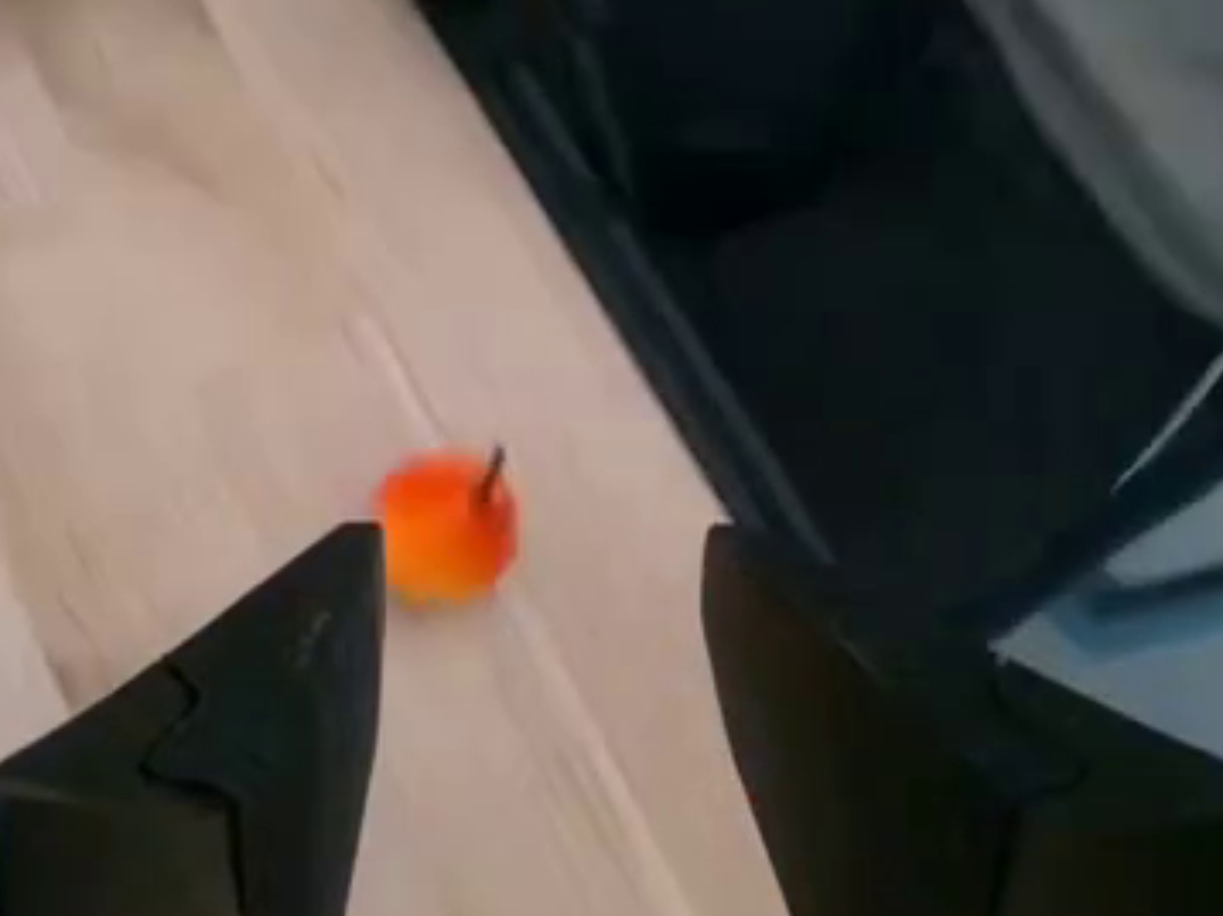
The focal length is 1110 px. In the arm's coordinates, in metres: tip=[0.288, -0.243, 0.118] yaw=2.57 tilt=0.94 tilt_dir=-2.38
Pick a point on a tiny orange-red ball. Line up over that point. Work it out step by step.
Tiny orange-red ball: at (445, 524)
Going straight down, the gripper lands at: (315, 807)
Error right in the picture ~ 0.019 m
Error up in the picture ~ 0.050 m
Picture right, in the arm's axes = (cos(yaw), sin(yaw)) = (cos(2.57), sin(2.57)) = (-0.841, 0.541)
Picture up, in the arm's axes = (-sin(yaw), cos(yaw)) = (-0.541, -0.841)
Move = error right * picture right + error up * picture up = 0.019 * (-0.841, 0.541) + 0.050 * (-0.541, -0.841) = (-0.043, -0.032) m
Goal = tip + move = (0.288, -0.243) + (-0.043, -0.032) = (0.245, -0.275) m
Length of the move = sqrt((-0.043)**2 + (-0.032)**2) = 0.054 m
Lined up to begin with (within 0.02 m)? 0.054 >= 0.02, so no
